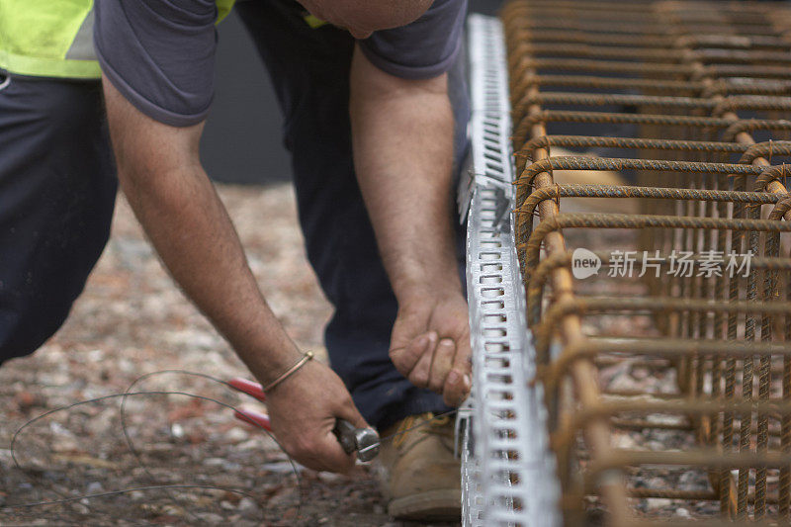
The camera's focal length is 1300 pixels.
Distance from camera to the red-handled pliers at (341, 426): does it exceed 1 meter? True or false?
true

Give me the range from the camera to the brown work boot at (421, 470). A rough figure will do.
approx. 169 centimeters

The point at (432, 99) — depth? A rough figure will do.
approx. 175 centimeters

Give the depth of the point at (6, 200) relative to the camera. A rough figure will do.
approx. 167 centimeters

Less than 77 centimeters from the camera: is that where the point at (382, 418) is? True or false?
false

